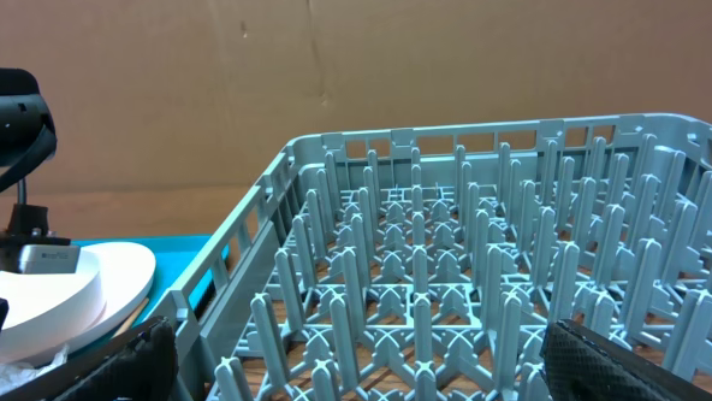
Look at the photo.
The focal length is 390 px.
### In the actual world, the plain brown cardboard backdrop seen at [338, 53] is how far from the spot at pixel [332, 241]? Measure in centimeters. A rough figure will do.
27 cm

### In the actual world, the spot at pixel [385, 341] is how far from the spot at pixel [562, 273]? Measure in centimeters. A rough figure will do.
14 cm

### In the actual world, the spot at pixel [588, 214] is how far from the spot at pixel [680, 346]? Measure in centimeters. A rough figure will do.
15 cm

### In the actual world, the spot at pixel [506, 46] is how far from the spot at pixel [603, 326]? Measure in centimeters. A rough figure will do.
39 cm

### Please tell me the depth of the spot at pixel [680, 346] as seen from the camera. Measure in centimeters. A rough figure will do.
24 cm

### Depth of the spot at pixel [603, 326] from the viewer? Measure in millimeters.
261 mm

